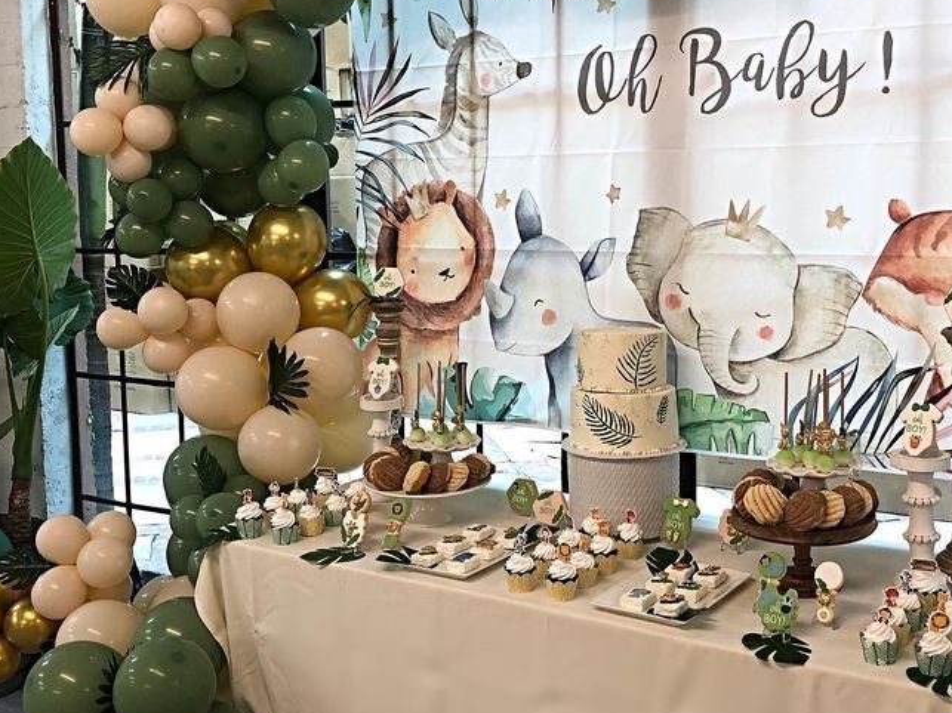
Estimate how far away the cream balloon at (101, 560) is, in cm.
245.9
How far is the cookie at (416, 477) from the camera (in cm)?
207.2
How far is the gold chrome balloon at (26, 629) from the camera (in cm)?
250.8
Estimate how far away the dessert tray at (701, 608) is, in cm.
166.4
